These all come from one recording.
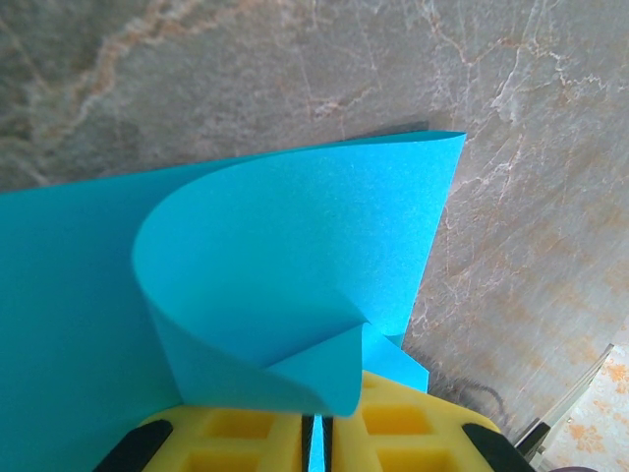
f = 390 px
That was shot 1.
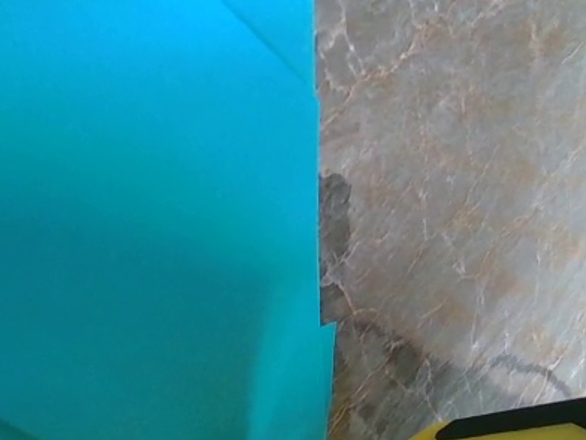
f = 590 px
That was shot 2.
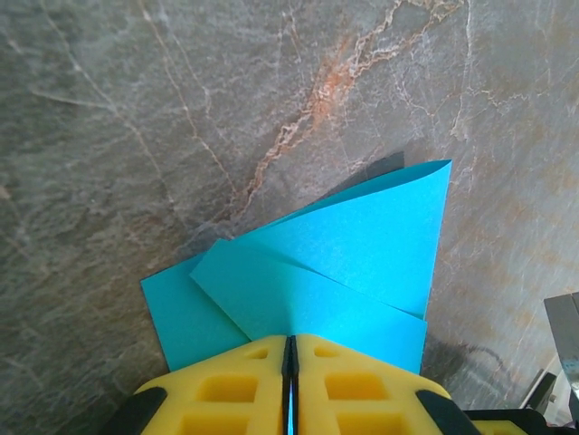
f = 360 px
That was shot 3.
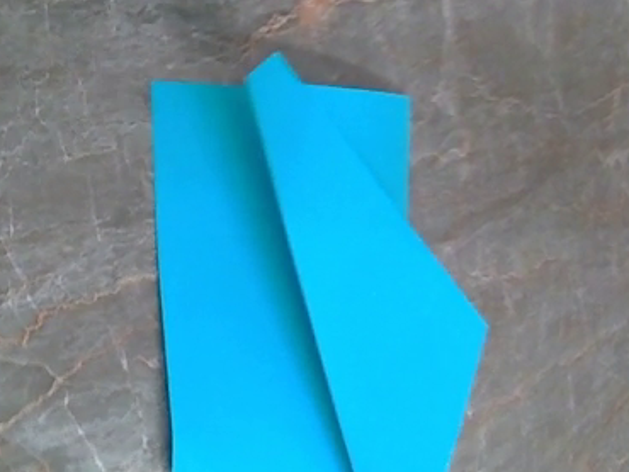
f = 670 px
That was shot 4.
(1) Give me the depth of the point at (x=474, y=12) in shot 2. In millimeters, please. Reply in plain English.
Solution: 107 mm or so.
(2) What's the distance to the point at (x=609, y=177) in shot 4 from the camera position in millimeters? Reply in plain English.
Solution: Close to 334 mm.
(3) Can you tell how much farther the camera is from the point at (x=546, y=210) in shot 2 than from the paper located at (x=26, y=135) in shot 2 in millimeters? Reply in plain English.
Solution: Roughly 112 mm.
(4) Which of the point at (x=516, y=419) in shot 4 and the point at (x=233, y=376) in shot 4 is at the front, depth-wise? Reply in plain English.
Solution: It's the point at (x=233, y=376) in shot 4.
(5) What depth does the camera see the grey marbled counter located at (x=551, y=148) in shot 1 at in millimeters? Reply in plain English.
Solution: The depth is 118 mm.
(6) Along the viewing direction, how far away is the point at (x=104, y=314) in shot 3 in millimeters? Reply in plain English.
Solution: It's roughly 61 mm from the lens.
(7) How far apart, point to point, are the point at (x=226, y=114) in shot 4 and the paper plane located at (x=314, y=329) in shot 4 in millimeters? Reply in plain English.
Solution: 63 mm
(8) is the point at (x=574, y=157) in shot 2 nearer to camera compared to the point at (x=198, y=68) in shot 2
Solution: No
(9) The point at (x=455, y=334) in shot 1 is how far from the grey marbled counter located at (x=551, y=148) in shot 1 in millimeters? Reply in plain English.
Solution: Roughly 70 mm.
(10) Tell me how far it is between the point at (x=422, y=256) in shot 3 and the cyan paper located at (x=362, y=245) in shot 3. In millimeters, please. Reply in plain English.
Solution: Close to 31 mm.
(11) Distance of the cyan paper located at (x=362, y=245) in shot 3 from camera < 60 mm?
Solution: No
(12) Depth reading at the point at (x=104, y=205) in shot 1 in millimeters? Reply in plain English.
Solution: 47 mm.
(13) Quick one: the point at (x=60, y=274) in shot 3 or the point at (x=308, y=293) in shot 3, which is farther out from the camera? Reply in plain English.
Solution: The point at (x=308, y=293) in shot 3, by depth.
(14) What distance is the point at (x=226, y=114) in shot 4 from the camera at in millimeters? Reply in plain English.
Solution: It's about 176 mm away.
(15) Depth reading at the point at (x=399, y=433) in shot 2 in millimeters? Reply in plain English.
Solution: It's about 137 mm away.
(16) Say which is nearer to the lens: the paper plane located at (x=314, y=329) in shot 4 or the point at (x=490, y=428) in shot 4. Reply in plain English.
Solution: The paper plane located at (x=314, y=329) in shot 4 is closest.
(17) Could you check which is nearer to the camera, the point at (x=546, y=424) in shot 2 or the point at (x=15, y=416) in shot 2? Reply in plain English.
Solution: The closer one is the point at (x=15, y=416) in shot 2.
